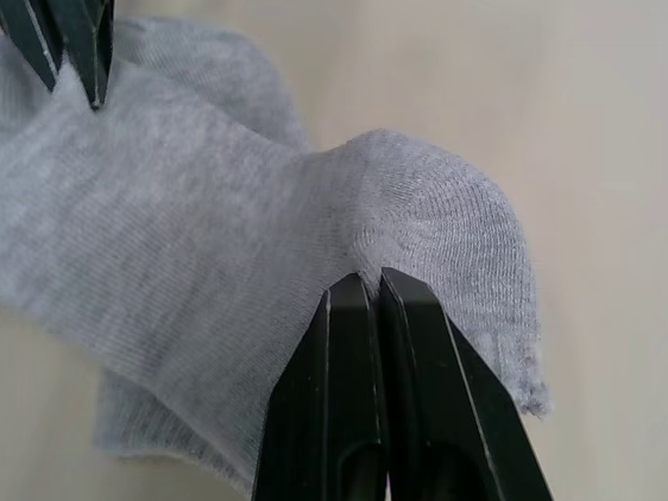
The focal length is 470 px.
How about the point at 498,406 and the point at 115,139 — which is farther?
the point at 115,139

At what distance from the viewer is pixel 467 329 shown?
10.0cm

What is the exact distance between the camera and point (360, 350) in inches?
2.67

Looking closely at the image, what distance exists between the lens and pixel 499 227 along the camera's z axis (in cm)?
11.0

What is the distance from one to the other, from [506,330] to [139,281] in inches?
3.17

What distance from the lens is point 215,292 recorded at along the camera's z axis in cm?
10.4

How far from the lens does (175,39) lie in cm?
12.7

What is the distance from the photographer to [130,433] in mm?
97

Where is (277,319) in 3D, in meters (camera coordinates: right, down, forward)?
(-0.012, 0.014, 0.098)

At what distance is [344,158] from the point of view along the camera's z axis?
116 mm

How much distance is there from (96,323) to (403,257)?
67 mm

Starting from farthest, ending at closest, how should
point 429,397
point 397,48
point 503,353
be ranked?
1. point 397,48
2. point 503,353
3. point 429,397

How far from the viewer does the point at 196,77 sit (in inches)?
5.08

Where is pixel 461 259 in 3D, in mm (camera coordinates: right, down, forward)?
(29, 2, 106)

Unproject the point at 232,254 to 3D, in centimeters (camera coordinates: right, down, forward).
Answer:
(-2.3, 0.1, 10.8)

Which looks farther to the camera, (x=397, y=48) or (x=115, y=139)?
(x=397, y=48)

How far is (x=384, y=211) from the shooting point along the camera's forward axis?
0.11m

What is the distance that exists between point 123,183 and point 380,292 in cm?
6.7

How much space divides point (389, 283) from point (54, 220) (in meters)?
0.08

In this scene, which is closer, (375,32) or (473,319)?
(473,319)

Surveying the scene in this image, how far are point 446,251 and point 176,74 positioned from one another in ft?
0.28

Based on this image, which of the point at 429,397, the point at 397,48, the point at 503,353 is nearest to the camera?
the point at 429,397
